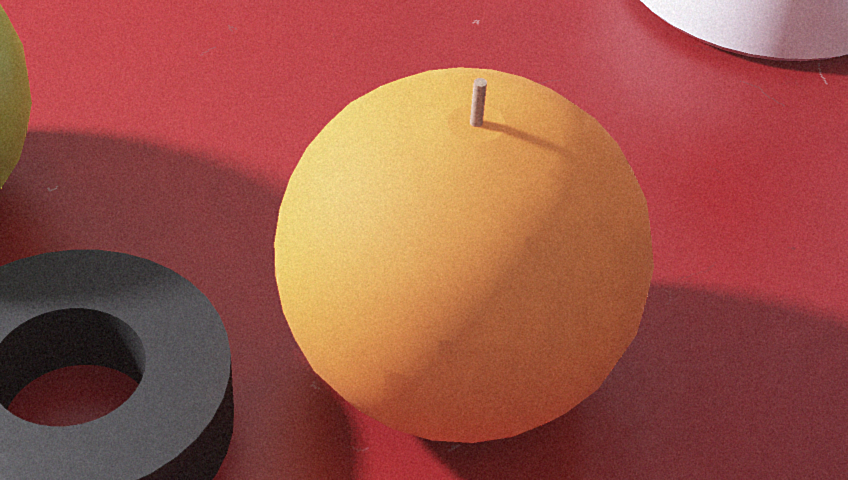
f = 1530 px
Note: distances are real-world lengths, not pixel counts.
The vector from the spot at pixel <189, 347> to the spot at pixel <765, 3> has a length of 191 mm.
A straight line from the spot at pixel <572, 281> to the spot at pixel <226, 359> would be 79 mm long.
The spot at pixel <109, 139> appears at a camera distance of 396 mm.
